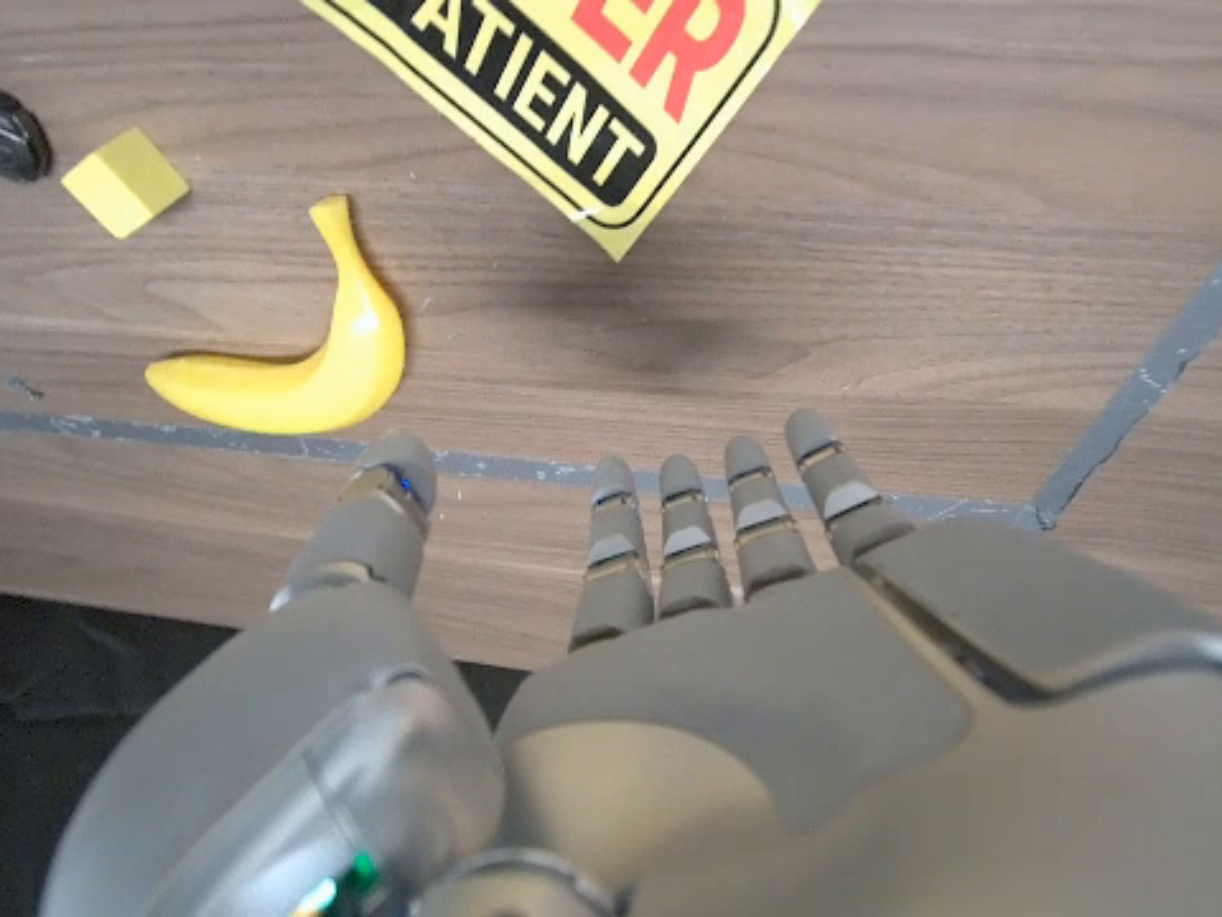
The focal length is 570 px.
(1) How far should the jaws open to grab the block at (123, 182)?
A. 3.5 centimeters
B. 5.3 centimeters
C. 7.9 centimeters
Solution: A.
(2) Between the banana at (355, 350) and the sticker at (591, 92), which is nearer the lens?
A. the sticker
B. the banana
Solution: A.
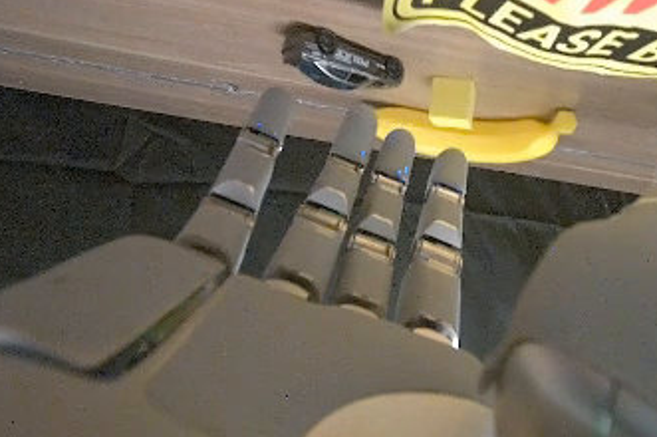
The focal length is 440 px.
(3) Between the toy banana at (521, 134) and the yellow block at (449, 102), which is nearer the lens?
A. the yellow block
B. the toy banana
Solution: A.
